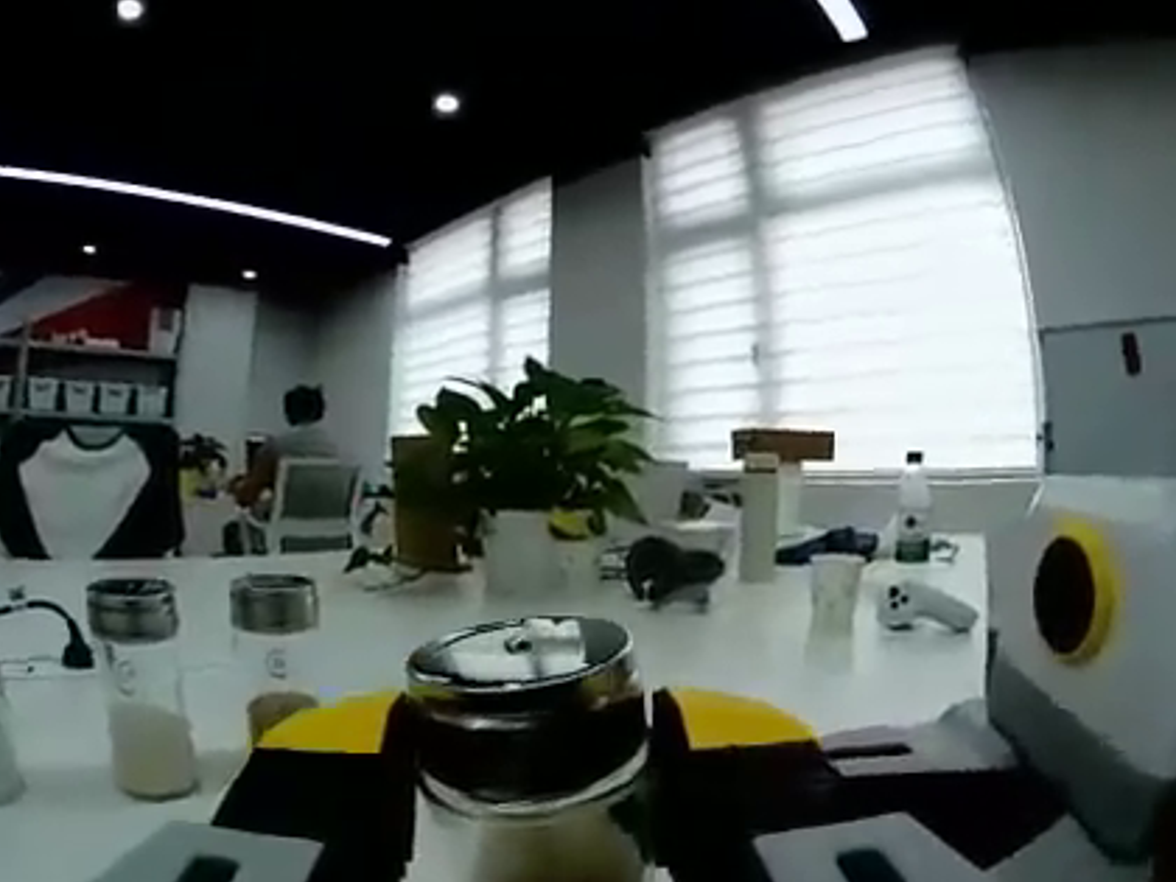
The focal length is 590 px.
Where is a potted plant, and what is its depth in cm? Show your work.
Location: (541, 452)
Edge pixels: (447, 505), (637, 444)
Apparent size = sqrt((637 - 447)**2 + (505 - 444)**2) = 200 px
Actual size ~ 32.7 cm
Distance from the camera = focal length * actual size / apparent size = 590 * 32.7 / 200 = 96.5 cm
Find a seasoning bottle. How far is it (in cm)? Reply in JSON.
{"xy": [133, 614], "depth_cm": 24.1}
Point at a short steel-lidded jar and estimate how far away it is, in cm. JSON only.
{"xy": [530, 707], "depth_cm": 9.0}
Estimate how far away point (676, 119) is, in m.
2.643
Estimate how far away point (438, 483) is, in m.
1.003
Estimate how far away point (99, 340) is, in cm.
388.6
